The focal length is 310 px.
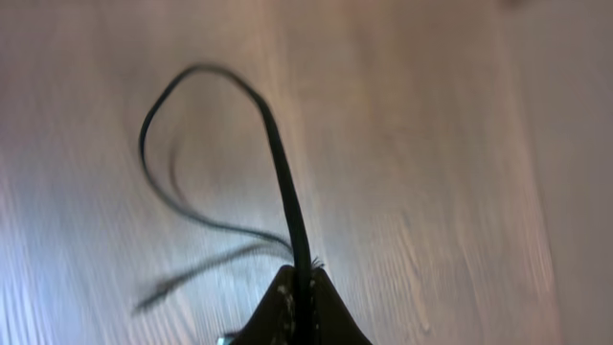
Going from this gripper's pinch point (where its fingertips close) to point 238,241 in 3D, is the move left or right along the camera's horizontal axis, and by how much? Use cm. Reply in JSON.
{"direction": "left", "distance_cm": 7.6}

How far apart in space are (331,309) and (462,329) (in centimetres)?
47.8

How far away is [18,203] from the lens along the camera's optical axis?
283 millimetres

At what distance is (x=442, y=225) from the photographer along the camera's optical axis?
43.8 cm

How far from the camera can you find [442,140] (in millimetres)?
442

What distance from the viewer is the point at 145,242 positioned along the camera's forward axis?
315 millimetres

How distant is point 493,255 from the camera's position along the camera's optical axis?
18.43 inches

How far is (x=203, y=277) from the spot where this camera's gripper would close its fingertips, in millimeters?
273

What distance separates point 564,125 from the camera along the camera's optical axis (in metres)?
0.444

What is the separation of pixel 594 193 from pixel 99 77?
2.062ft

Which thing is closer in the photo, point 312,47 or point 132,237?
point 132,237

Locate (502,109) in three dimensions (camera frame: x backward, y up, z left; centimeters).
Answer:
(-48.3, 9.9, -30.4)

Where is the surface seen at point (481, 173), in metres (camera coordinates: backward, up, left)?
(-0.465, -0.002, -0.261)

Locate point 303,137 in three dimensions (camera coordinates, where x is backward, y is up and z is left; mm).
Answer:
(-373, 42, 5)

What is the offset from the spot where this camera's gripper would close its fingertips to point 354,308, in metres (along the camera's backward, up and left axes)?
(-0.294, -0.136, -0.060)

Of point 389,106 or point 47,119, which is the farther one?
point 389,106

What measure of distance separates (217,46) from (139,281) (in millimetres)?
262

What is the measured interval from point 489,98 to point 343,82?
0.249 meters

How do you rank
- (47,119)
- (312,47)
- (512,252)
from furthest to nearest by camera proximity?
(512,252)
(312,47)
(47,119)

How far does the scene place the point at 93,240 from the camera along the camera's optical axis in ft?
0.987

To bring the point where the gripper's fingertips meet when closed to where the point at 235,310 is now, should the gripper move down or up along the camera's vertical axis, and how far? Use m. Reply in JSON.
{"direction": "down", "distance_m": 0.117}

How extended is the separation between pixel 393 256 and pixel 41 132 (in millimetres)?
410

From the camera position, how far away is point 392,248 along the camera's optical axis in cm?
41.0

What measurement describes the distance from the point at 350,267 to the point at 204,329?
0.590 feet

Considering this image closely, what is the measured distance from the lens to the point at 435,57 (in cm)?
44.2

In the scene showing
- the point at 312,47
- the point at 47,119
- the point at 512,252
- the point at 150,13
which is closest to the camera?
the point at 47,119

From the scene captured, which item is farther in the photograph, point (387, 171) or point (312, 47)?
point (387, 171)
